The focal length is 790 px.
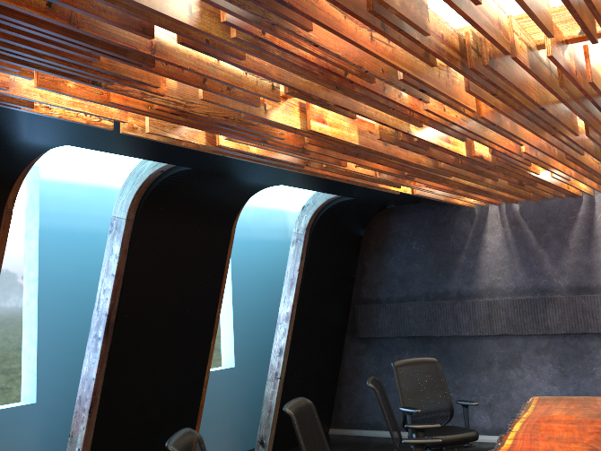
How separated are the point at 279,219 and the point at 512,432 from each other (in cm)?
605

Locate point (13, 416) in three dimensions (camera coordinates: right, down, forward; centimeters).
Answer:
(-259, 171, 729)

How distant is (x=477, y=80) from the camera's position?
13.0 ft

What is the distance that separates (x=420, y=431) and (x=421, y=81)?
151 inches

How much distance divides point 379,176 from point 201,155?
179cm

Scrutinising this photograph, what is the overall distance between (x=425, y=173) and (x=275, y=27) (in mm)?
4411

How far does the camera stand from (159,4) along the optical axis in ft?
8.90

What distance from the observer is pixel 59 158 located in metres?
7.96

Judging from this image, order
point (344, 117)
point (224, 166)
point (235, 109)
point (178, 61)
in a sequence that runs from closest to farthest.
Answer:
point (178, 61) < point (235, 109) < point (344, 117) < point (224, 166)

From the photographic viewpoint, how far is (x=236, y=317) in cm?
1054

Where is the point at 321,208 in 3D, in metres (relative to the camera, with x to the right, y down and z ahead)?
(0.26, -0.22, 9.92)

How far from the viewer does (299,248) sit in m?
9.93

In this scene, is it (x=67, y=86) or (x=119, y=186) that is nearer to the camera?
(x=67, y=86)

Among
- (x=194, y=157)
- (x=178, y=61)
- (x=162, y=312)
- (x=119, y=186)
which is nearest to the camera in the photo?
(x=178, y=61)

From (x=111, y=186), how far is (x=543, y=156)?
454 cm

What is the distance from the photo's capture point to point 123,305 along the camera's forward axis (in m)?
7.18

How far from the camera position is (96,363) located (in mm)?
7091

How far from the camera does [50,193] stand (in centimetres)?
782

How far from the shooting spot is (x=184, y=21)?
2.84 metres

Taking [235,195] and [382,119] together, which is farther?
[235,195]

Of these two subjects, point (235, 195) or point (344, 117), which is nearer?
point (344, 117)

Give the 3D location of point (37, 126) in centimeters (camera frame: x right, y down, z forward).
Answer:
(-168, -62, 493)

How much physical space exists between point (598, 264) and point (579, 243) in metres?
0.33
